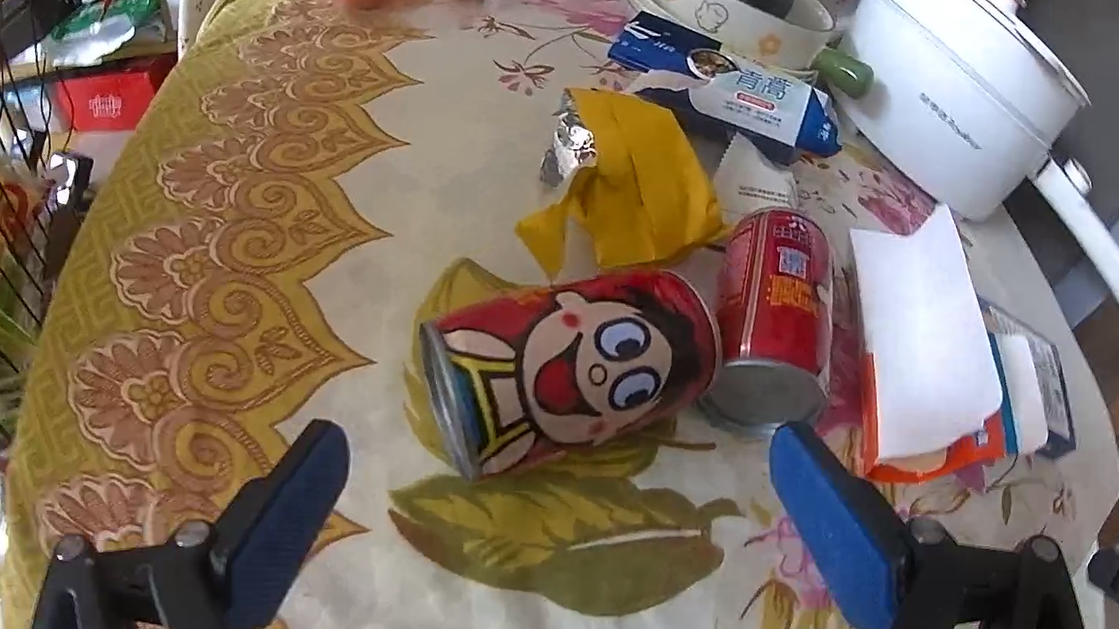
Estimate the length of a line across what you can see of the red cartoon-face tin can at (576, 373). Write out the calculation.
True size ≈ 4.7 cm
Edges: (549, 287), (598, 443)
Size in pixels = √((598 − 549)² + (443 − 287)²) = 164 px
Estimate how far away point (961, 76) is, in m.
0.25
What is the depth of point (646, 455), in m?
0.17
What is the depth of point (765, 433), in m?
0.18
